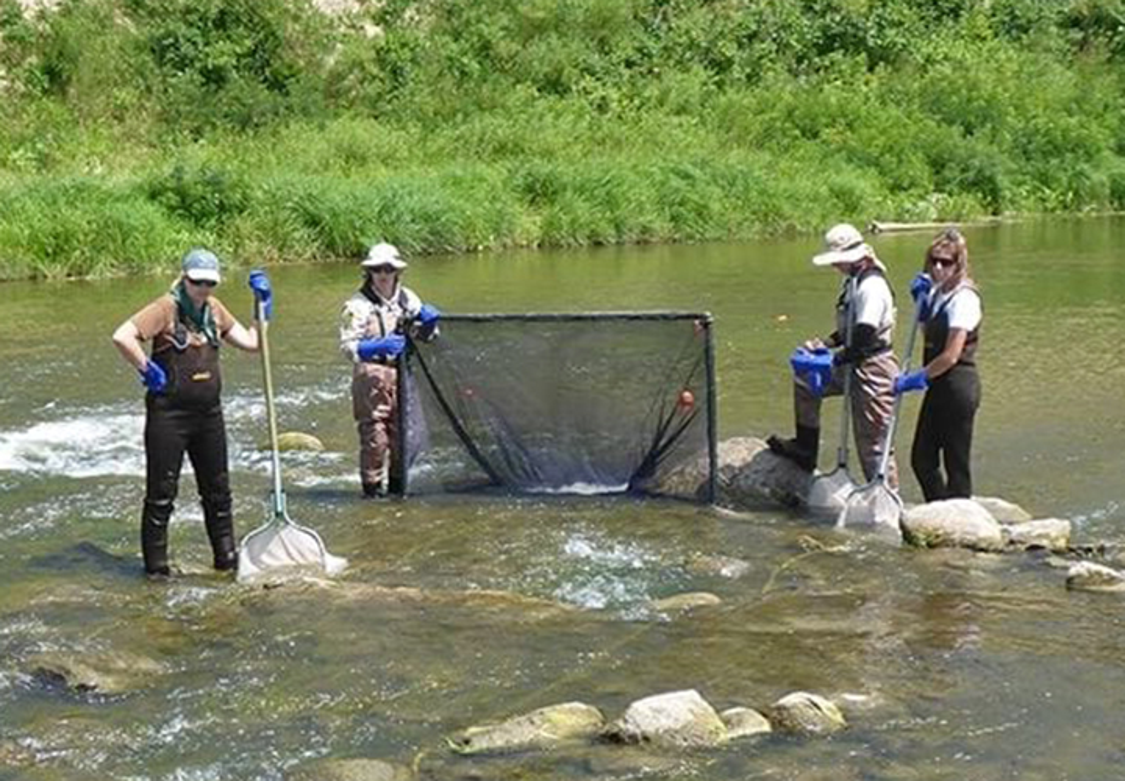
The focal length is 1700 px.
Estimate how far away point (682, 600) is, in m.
9.42
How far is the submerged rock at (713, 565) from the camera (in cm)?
1015.6
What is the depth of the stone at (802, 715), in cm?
740.2
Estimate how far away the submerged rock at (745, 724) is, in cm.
739.8
